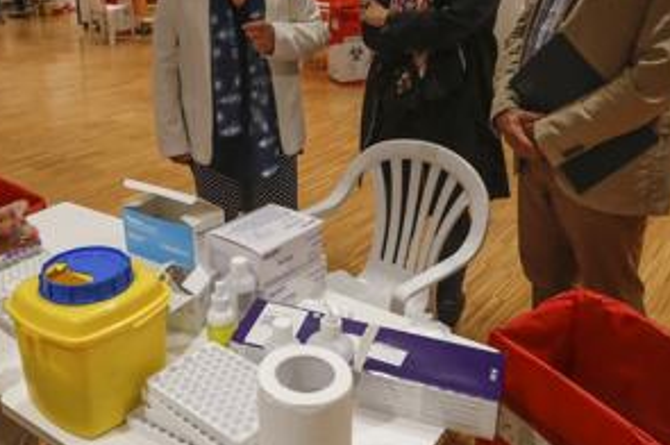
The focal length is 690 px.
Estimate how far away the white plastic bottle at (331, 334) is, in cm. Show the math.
Edges: (307, 338), (354, 361)
Actual size ≈ 7.6 cm
Size in pixels = sqrt((354 - 307)^2 + (361 - 338)^2) = 52 px
Distance = focal length * actual size / size in pixels = 690 * 7.6 / 52 = 100.8 cm
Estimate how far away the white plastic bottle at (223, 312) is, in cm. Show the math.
Edges: (227, 278), (218, 344)
Actual size ≈ 10.9 cm
Size in pixels = sqrt((227 - 218)^2 + (344 - 278)^2) = 67 px
Distance = focal length * actual size / size in pixels = 690 * 10.9 / 67 = 112.3 cm
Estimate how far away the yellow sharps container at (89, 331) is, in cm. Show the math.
Edges: (88, 246), (88, 439)
Actual size ≈ 27.0 cm
Size in pixels = 439 - 246 = 193 px
Distance = focal length * actual size / size in pixels = 690 * 27.0 / 193 = 96.5 cm
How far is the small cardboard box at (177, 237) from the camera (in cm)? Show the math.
Edges: (121, 220), (222, 220)
Actual size ≈ 20.3 cm
Size in pixels = 222 - 121 = 101 px
Distance = focal length * actual size / size in pixels = 690 * 20.3 / 101 = 138.7 cm
